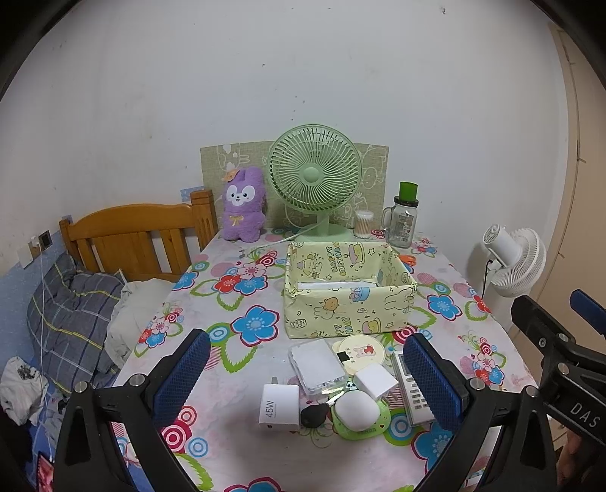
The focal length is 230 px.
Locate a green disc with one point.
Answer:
(365,435)

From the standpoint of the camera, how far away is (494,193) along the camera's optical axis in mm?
671

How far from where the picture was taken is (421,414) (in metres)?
0.216

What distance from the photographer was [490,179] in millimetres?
646

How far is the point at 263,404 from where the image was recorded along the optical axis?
9.33 inches

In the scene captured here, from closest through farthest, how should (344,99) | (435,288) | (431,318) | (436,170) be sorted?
(431,318) → (435,288) → (344,99) → (436,170)

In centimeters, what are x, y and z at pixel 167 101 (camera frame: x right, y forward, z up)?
(-46.0, 52.7, 54.4)

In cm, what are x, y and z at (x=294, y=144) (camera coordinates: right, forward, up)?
(-2.4, 45.7, 26.0)

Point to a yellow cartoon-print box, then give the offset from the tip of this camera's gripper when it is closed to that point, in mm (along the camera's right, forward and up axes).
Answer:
(349,299), offset (60, 183, -13)

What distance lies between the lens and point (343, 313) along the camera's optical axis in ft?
1.079

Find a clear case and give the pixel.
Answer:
[316, 365]

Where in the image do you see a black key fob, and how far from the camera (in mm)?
(314, 414), 241 mm

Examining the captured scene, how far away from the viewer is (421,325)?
376mm

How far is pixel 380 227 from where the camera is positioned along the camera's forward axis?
2.498 ft

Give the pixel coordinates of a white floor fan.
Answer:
(515, 261)

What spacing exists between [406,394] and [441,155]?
0.735 m

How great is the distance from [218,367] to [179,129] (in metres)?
0.717

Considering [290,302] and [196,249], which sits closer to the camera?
[290,302]

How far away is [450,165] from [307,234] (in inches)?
22.09

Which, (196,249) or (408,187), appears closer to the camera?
(408,187)

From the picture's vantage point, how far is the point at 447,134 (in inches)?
23.06

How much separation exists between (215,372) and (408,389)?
271mm

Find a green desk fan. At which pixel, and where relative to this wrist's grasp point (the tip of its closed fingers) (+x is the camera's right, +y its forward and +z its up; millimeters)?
(314,178), offset (20, 347, 220)
